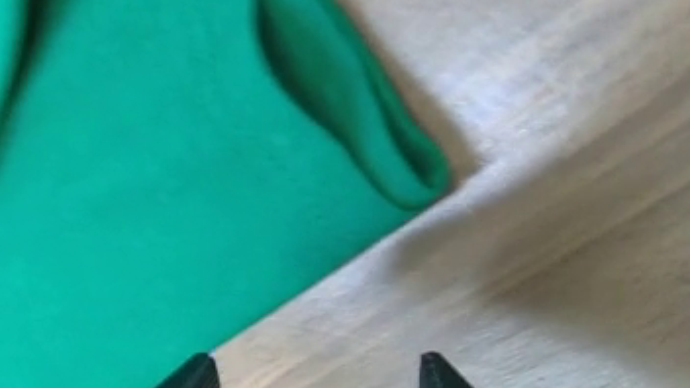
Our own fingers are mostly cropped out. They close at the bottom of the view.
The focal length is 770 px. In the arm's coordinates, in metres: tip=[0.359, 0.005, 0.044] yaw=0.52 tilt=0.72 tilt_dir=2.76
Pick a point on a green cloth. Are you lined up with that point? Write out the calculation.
Green cloth: at (51, 120)
Where the gripper would land if it went straight down: (386, 317)
Error right in the picture ~ -0.095 m
Error up in the picture ~ 0.039 m
Picture right, in the arm's axes = (cos(yaw), sin(yaw)) = (cos(0.52), sin(0.52)) = (0.868, 0.497)
Picture up, in the arm's axes = (-sin(yaw), cos(yaw)) = (-0.497, 0.868)
Move = error right * picture right + error up * picture up = -0.095 * (0.868, 0.497) + 0.039 * (-0.497, 0.868) = (-0.102, -0.013) m
Target = tip + move = (0.359, 0.005) + (-0.102, -0.013) = (0.257, -0.008) m
Distance to move = sqrt((-0.102)**2 + (-0.013)**2) = 0.103 m
Lined up (within 0.02 m)? 0.103 >= 0.02, so no
